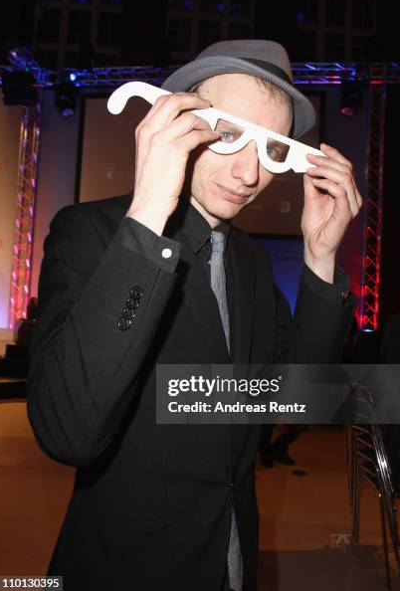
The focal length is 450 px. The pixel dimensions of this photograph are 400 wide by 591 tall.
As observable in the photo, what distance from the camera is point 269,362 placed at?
4.53 ft

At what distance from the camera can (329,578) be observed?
306 centimetres

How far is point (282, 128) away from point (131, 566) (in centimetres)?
118

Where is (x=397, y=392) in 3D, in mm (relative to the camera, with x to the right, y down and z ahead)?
(1548, 760, 3515)

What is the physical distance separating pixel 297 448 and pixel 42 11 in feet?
42.7

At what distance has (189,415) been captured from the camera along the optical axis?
1.15m

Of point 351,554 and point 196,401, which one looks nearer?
point 196,401

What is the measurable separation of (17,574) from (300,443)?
402 cm

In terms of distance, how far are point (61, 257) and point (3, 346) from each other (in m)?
9.17

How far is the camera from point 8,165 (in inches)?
392

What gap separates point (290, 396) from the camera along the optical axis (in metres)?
1.45

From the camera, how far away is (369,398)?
2.95m

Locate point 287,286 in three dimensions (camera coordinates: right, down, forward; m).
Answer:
(1.90, -0.21, 9.75)

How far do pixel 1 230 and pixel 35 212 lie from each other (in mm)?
825

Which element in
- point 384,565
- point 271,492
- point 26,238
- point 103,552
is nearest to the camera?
point 103,552

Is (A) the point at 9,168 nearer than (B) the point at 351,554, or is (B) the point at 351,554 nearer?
(B) the point at 351,554

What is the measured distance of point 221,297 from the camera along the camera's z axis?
131 centimetres

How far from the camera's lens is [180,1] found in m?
12.3

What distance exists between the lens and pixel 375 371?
3.83 meters

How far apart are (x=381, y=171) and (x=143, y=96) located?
8.61 m

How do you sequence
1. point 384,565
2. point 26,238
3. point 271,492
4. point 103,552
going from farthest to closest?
point 26,238 > point 271,492 > point 384,565 > point 103,552

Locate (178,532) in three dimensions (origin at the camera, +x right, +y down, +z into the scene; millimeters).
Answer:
(-51, 566, 1072)
